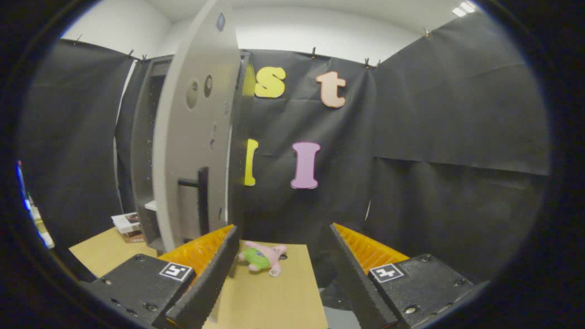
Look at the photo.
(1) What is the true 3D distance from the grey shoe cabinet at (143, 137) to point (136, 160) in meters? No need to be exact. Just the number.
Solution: 0.10
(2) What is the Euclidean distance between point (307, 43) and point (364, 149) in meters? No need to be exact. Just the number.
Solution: 0.96
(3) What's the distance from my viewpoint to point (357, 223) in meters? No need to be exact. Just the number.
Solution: 1.07
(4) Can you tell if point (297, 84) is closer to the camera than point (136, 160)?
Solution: no
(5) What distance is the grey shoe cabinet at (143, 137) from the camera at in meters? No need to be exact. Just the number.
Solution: 0.49
